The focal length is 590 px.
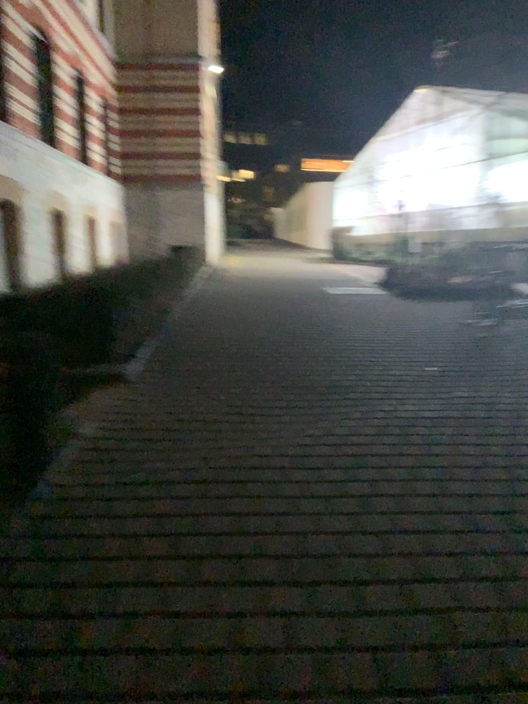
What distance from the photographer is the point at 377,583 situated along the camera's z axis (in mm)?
2461

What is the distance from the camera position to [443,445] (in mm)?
4027

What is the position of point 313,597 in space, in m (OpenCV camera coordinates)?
(0.20, 1.02, 2.37)

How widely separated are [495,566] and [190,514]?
58.2 inches

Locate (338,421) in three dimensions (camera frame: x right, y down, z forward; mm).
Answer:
(586, 594, 4551)

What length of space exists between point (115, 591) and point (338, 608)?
0.90 m

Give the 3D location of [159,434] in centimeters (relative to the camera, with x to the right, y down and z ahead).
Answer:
(-75, 65, 424)

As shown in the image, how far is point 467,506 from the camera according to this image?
315 centimetres

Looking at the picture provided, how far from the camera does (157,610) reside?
2264 mm

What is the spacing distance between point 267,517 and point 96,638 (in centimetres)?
111

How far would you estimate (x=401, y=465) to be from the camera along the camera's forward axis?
3689 millimetres

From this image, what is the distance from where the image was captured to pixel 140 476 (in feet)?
11.5

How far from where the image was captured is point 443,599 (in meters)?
2.36

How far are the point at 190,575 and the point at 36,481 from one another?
1347 mm

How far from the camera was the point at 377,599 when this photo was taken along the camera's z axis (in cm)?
235

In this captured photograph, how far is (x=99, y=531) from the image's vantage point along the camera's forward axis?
9.35ft
